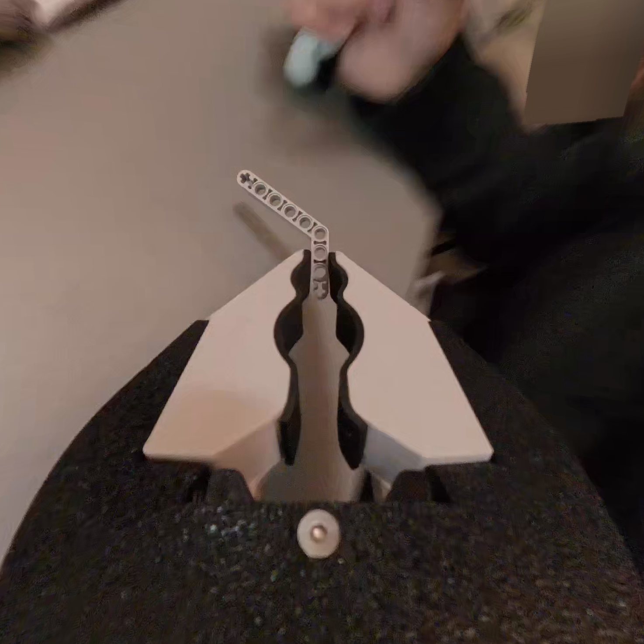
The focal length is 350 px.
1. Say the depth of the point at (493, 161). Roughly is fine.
About 25 centimeters.
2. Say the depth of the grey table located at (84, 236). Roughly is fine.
About 13 centimeters.
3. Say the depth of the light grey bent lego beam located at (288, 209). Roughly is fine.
About 15 centimeters.
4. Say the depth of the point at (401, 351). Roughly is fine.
About 9 centimeters.
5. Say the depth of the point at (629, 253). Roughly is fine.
About 22 centimeters.
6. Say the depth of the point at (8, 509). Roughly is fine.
About 10 centimeters.
